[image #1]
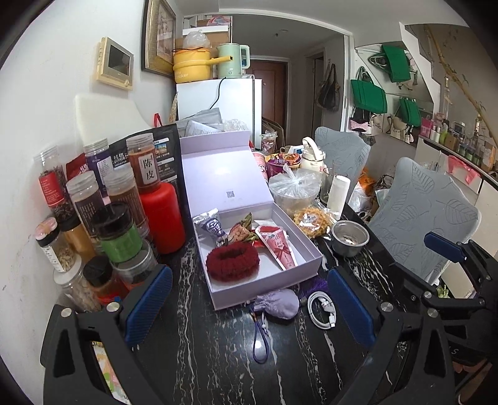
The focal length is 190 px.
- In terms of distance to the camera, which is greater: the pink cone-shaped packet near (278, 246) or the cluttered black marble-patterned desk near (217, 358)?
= pink cone-shaped packet
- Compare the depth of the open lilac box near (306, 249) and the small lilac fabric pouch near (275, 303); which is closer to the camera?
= small lilac fabric pouch
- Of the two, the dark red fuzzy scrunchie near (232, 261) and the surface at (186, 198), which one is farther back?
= surface at (186, 198)
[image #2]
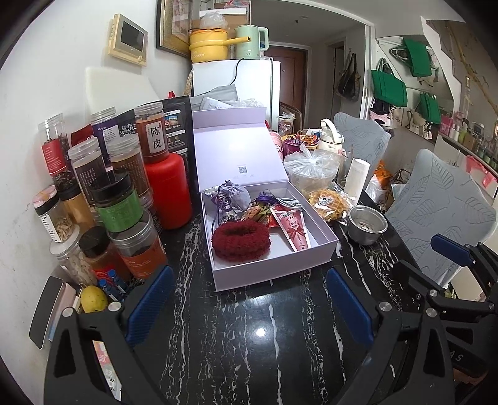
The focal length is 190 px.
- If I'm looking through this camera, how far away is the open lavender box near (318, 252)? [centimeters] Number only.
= 30.6
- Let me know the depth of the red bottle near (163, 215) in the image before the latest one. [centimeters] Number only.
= 36.9
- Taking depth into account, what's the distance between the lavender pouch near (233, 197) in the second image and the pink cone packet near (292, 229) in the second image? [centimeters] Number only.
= 13.4
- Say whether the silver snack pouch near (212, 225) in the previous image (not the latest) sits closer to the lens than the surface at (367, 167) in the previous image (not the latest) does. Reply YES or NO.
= YES
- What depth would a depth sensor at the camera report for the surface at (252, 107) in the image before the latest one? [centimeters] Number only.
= 102.1
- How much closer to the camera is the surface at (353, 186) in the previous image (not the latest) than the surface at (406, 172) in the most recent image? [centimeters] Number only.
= 69.6
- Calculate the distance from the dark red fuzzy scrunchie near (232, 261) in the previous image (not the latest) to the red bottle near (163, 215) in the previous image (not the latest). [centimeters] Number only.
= 17.2
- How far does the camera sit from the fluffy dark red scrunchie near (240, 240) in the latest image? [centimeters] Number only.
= 32.0
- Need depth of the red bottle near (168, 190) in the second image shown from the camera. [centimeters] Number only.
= 35.2
